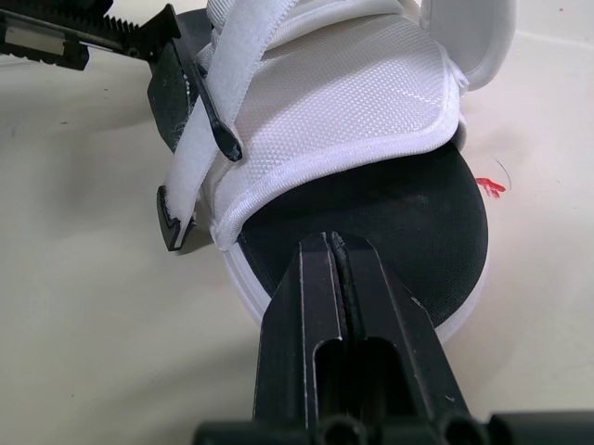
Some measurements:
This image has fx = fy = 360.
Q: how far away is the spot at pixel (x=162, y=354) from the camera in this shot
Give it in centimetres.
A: About 9.8 centimetres.
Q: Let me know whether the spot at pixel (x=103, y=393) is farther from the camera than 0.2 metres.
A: Nope.
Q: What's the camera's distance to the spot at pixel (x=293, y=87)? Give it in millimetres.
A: About 108 millimetres.
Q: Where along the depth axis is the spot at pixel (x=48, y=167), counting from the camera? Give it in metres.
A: About 0.154 metres.
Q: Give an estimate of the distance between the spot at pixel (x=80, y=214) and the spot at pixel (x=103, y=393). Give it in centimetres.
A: About 7.1 centimetres.
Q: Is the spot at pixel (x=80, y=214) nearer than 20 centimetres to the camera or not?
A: Yep.
